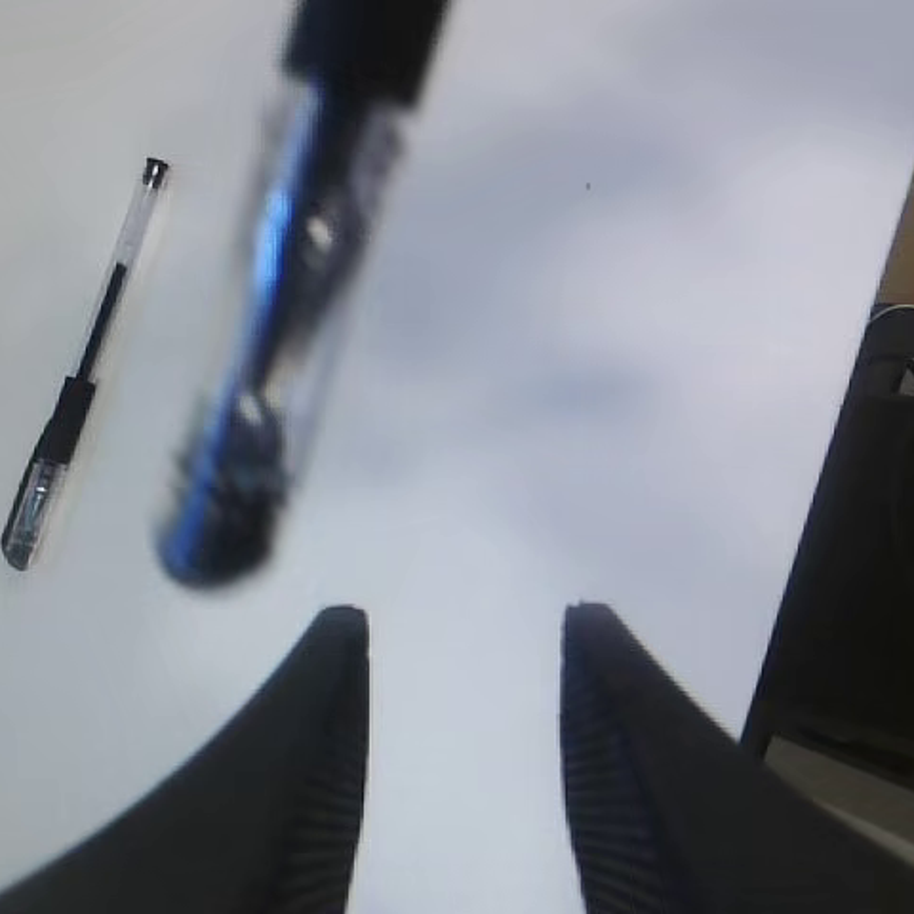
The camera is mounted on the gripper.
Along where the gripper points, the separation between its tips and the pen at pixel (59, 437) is 20.0 cm.
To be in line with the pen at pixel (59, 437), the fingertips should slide 13.7 cm left.
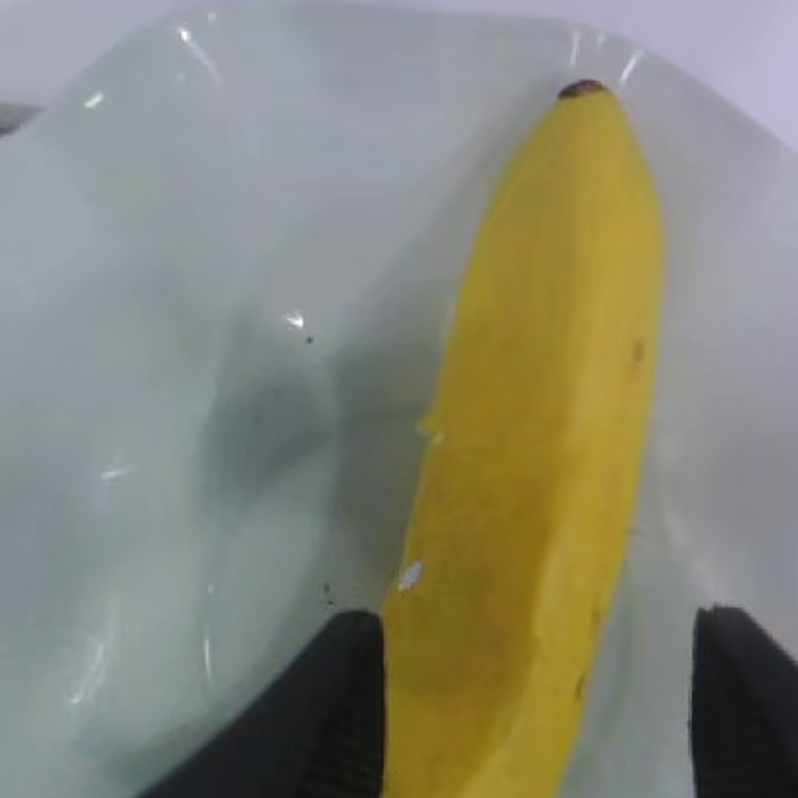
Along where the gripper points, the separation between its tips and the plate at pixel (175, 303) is 6.1 cm.
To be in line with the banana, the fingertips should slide 0.4 cm left.
